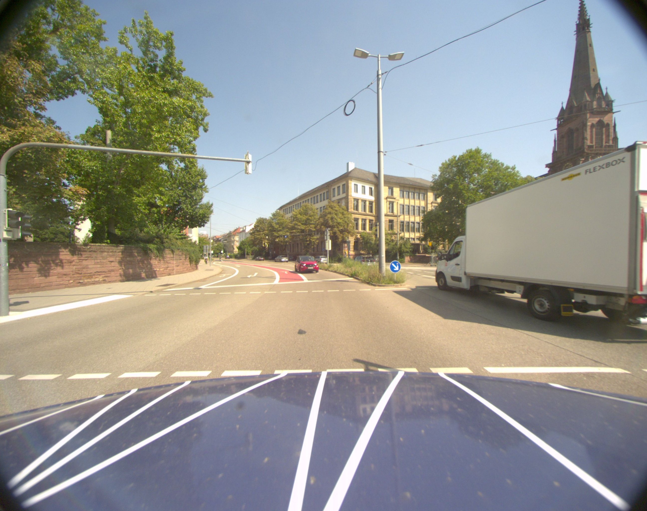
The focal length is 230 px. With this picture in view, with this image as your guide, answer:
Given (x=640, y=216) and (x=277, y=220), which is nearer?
(x=640, y=216)

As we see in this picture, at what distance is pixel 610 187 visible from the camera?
3.89 m

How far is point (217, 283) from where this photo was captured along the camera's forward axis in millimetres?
15689

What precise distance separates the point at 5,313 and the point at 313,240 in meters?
49.5

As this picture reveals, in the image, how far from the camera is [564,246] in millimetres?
4589

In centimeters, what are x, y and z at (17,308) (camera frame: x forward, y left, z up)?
(824, 1116, -182)

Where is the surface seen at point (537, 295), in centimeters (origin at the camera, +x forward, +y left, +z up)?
(560, -524, -91)

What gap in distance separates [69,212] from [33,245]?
6.71 feet

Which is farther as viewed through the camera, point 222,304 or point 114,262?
point 114,262

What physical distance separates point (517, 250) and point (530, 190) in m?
1.45

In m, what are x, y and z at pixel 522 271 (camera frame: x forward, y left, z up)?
(5.57, -4.85, -0.32)

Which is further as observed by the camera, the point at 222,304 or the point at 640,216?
the point at 222,304

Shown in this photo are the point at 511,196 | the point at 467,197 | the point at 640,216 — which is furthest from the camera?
the point at 467,197

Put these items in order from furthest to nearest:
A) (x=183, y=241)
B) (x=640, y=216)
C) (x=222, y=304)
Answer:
(x=183, y=241)
(x=222, y=304)
(x=640, y=216)

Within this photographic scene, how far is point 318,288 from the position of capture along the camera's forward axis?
38.9 feet

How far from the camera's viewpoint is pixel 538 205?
5183 millimetres

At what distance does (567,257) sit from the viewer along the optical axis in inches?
178

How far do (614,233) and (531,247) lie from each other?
5.02ft

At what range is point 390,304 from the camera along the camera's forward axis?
25.3ft

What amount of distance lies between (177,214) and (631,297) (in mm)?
37930

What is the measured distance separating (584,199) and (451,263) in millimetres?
4581

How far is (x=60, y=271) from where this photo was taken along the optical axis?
1138 centimetres

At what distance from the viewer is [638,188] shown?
353 cm
